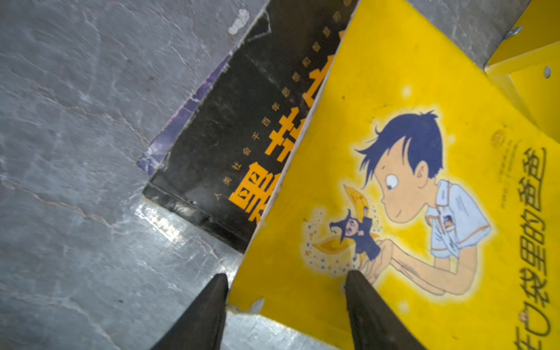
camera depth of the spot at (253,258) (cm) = 9
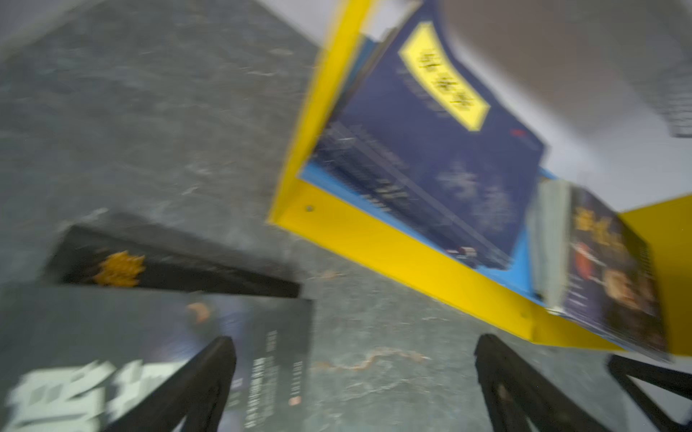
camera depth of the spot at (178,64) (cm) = 34
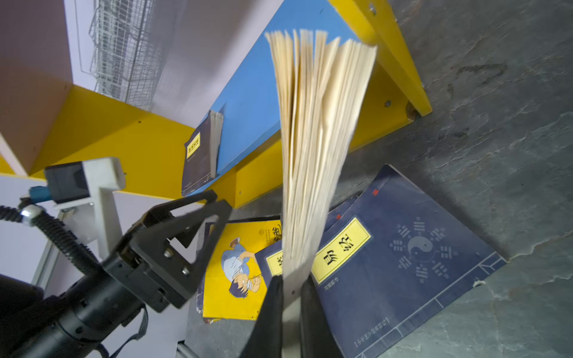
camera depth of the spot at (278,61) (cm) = 7
